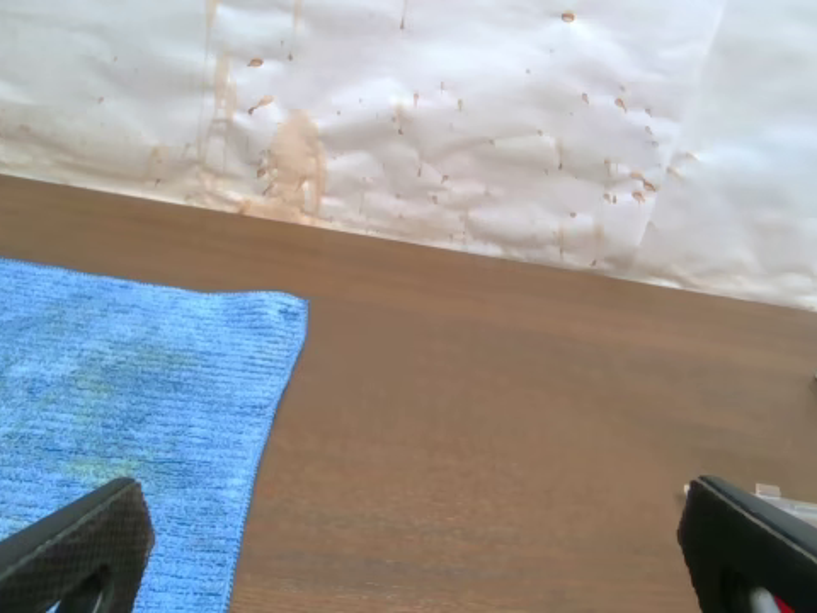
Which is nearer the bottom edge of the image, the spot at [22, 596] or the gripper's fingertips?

the spot at [22, 596]

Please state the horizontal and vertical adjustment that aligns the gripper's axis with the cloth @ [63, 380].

left 22.1cm / down 11.6cm

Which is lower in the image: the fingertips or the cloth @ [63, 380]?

the fingertips

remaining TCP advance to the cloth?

~19.7cm

